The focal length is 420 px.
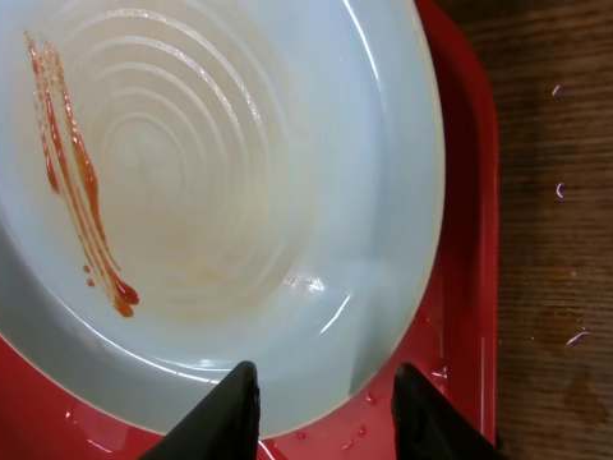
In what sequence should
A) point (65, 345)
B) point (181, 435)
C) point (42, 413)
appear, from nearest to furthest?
point (181, 435) → point (65, 345) → point (42, 413)

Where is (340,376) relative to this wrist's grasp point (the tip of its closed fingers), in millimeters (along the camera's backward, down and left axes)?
(-29, 9, -6)

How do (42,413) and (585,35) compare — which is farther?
(42,413)

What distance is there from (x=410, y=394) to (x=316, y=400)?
0.06m

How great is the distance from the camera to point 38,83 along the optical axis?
0.454 ft

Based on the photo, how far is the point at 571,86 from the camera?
0.10 metres

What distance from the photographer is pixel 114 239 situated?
151mm

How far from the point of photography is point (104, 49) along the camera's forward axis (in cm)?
12.7

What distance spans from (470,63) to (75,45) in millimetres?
117

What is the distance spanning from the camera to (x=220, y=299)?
0.14 m

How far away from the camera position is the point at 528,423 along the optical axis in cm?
12.4

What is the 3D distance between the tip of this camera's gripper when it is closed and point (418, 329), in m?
0.04

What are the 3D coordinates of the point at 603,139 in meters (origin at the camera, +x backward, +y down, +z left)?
(-0.103, -0.023, -0.077)

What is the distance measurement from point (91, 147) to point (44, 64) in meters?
0.03

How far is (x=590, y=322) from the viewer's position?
0.11 metres

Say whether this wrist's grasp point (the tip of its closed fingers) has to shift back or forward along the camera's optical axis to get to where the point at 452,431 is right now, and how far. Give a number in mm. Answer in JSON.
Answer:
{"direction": "back", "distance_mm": 33}

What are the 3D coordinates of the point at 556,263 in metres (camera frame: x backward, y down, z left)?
(-0.113, 0.010, -0.070)

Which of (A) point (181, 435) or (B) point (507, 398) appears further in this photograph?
(B) point (507, 398)

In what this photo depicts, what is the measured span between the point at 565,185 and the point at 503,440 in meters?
0.08

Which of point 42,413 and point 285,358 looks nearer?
point 285,358

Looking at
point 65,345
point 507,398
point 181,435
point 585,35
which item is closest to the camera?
point 181,435

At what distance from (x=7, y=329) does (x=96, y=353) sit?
0.112 feet

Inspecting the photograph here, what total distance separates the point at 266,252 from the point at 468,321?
6.3 cm

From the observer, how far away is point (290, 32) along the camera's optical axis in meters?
0.10

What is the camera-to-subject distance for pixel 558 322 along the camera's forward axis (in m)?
0.12

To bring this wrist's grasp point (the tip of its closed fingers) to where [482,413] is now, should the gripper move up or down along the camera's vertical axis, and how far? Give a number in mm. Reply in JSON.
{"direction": "down", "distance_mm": 22}

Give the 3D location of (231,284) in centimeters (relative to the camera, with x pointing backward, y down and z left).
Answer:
(-13.9, 1.8, 2.4)
